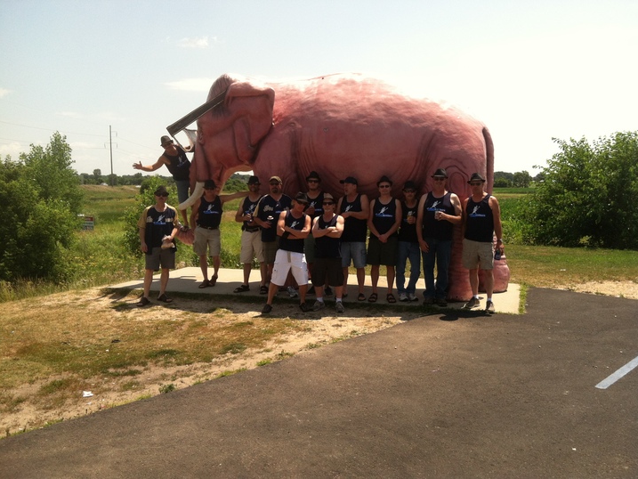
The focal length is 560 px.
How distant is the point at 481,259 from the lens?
22.6 feet

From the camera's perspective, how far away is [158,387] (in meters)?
4.63

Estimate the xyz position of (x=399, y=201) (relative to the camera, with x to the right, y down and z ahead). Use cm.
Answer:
(108, -50, 743)

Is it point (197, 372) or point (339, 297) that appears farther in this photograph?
point (339, 297)

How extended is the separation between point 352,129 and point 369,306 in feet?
7.79

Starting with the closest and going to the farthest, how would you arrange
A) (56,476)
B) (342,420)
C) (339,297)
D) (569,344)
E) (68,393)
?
(56,476), (342,420), (68,393), (569,344), (339,297)

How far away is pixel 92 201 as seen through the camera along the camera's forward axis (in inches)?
2224

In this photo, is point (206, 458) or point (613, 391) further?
point (613, 391)

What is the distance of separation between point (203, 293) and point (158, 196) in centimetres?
161

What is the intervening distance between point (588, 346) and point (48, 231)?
38.2 ft

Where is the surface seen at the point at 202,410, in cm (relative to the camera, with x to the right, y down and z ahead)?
(-85, 125, 406)

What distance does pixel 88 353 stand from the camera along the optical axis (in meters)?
5.65

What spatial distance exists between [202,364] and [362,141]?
374 cm

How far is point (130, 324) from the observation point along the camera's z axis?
22.2 feet

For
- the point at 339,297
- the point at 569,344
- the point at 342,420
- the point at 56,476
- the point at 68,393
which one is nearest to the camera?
the point at 56,476

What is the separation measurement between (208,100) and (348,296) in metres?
3.75

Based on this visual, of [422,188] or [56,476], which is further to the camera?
[422,188]

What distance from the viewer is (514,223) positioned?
20.9 m

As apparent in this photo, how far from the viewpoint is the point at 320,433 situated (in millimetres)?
3691

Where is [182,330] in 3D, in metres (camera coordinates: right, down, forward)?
(-1.57, 1.05, 6.44)

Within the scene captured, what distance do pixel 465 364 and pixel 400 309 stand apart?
2.23 m

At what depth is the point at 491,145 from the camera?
25.6 ft

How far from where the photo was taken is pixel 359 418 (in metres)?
3.91
